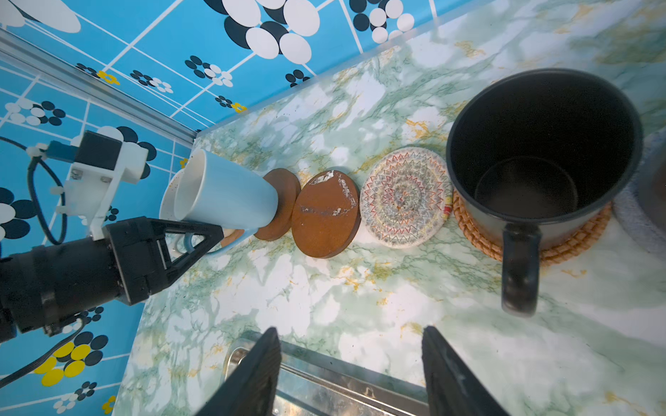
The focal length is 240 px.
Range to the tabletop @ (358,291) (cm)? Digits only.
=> 26.4
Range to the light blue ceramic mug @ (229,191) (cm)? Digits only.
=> 29.4
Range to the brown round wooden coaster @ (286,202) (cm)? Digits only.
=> 35.9
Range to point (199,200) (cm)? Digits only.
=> 27.3
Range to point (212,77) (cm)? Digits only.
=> 51.6
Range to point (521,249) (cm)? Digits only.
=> 11.9
